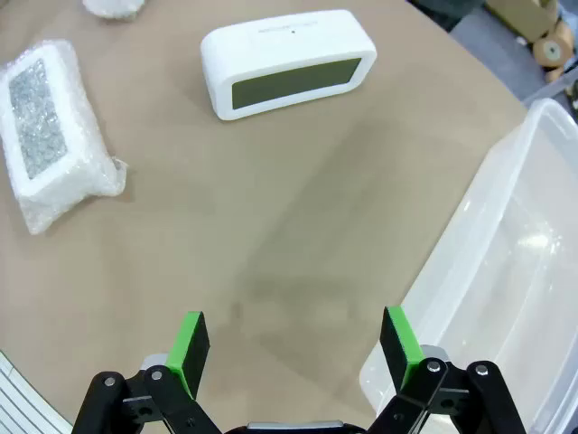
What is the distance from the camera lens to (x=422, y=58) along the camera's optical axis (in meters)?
0.324

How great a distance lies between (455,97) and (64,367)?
1.581 feet

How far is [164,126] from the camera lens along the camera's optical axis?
267 millimetres

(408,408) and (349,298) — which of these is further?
(349,298)

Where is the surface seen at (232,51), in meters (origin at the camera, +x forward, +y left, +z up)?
(0.211, 0.041, 0.122)

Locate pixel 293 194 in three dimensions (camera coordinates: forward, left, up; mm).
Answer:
(276, -4, 24)

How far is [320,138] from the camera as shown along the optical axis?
288 mm

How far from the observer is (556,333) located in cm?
25.8

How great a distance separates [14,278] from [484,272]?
1.505 ft

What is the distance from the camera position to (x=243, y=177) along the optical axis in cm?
27.2

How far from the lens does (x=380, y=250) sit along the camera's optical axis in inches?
11.08

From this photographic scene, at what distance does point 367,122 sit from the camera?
0.298 m

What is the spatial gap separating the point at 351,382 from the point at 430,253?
13.7 centimetres

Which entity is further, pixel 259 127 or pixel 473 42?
pixel 473 42

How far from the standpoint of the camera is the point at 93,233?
0.803 feet

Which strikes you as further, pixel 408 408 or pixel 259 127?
pixel 259 127

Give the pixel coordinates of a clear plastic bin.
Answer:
[516, 252]

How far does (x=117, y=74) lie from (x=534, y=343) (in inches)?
20.44
